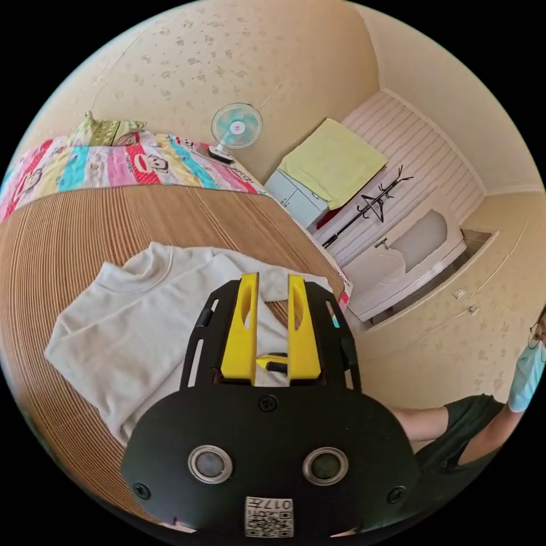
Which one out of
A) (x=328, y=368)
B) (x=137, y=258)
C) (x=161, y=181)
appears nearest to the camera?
(x=328, y=368)

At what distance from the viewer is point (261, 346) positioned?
379 millimetres

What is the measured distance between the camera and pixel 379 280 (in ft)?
6.973

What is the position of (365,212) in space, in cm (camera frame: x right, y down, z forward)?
(120.1, -87.9, 184.1)

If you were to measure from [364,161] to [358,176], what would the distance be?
22.7 centimetres

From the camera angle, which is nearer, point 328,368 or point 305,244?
point 328,368

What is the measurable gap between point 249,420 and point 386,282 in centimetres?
265.1

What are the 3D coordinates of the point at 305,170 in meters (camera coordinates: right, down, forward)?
(0.386, -1.386, 1.768)

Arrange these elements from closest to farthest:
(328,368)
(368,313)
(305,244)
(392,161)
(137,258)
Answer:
(328,368) → (137,258) → (305,244) → (392,161) → (368,313)

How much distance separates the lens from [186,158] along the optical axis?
0.730 m

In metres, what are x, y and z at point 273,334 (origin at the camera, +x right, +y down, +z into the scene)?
(-0.006, 0.145, 0.404)

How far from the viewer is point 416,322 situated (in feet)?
3.684

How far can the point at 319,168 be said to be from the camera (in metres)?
1.694

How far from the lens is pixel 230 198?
2.418 feet

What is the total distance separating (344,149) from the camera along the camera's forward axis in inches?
59.38

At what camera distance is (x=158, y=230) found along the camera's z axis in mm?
379

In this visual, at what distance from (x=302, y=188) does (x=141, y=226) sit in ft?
6.402

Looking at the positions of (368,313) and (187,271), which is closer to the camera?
(187,271)

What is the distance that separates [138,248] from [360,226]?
92.93 inches

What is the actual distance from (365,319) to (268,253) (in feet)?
8.728

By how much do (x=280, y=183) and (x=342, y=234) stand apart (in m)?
1.142

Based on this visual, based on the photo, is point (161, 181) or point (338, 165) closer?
point (161, 181)

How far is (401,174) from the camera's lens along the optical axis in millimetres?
1423
